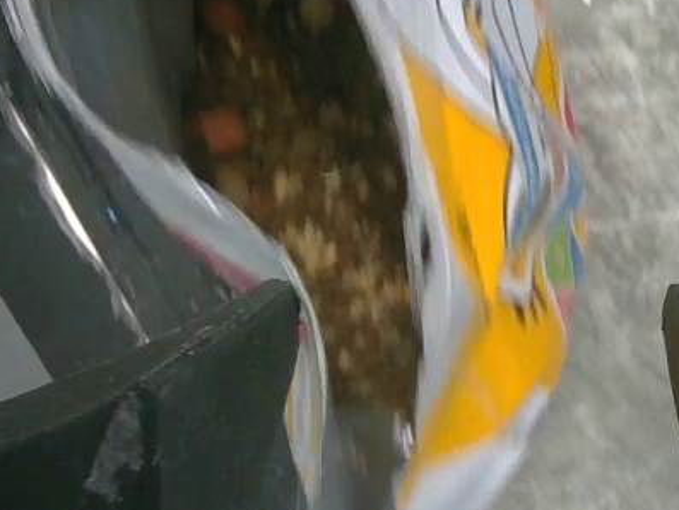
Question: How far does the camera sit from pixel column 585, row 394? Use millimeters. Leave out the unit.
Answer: 440

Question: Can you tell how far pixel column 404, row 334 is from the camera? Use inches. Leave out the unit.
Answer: 11.8

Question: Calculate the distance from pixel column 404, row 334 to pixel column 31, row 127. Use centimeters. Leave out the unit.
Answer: 26.7

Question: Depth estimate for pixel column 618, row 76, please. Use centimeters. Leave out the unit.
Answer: 42.3

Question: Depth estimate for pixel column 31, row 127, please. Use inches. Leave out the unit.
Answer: 17.8

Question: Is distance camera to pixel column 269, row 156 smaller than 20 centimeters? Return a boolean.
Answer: False

